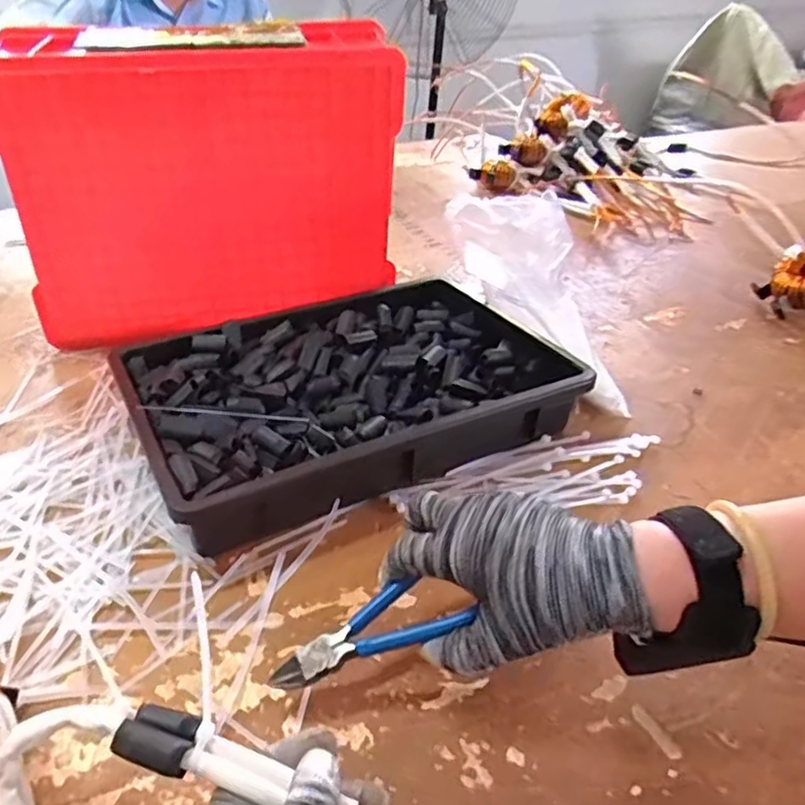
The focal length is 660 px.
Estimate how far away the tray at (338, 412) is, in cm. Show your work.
Opposite edges: (167, 514), (586, 364)
True size ≈ 40.0 cm
Size in pixels = √((586 − 167)² + (514 − 364)²) = 445 px
Distance = focal length × true size / size in pixels = 660 × 40.0 / 445 = 59.3 cm
